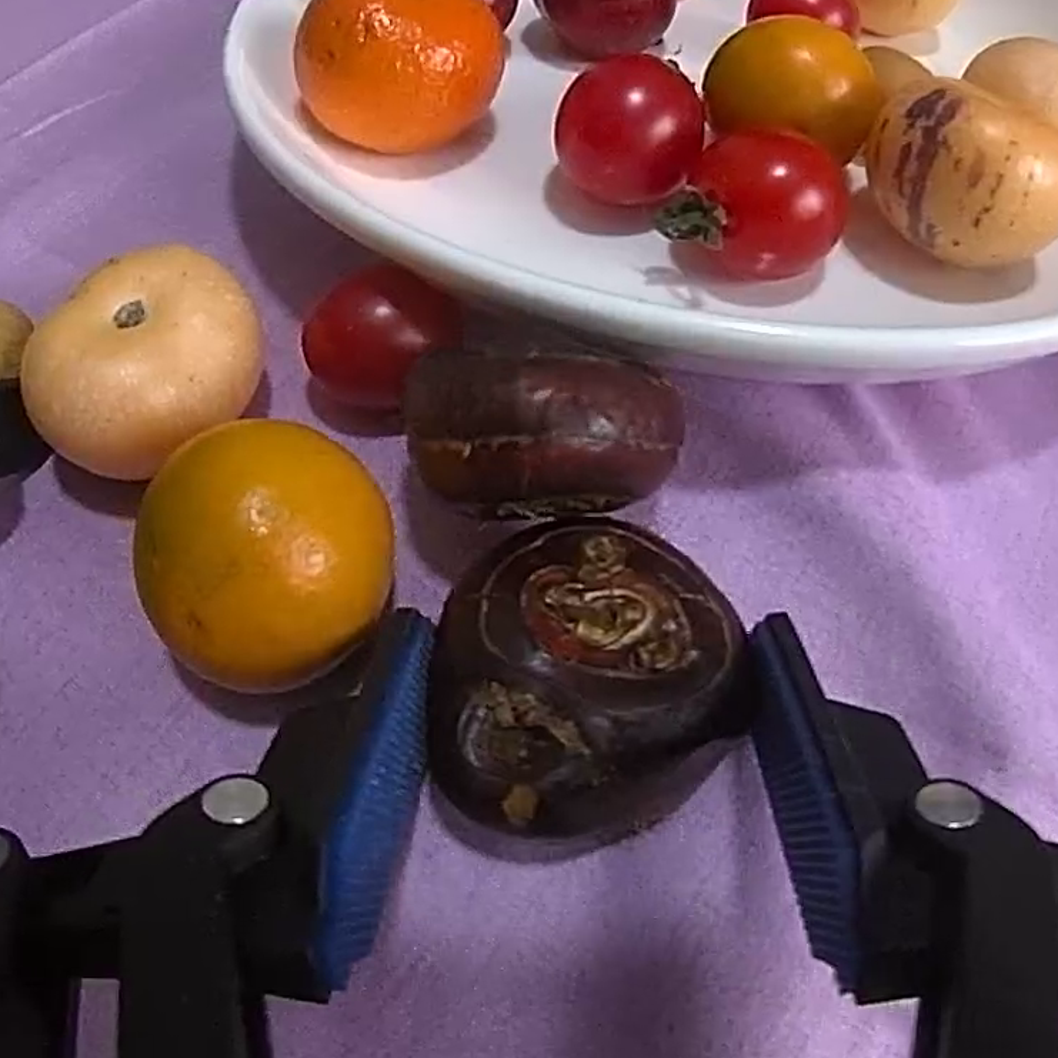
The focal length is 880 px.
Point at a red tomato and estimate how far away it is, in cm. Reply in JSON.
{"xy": [630, 123], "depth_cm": 16.5}
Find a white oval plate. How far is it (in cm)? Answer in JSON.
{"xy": [479, 213], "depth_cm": 18.3}
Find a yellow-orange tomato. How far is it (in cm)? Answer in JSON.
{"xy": [788, 72], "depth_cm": 16.7}
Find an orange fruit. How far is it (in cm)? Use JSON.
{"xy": [400, 57], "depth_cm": 16.7}
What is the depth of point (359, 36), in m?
0.17
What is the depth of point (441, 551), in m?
0.14
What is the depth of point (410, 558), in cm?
14.1
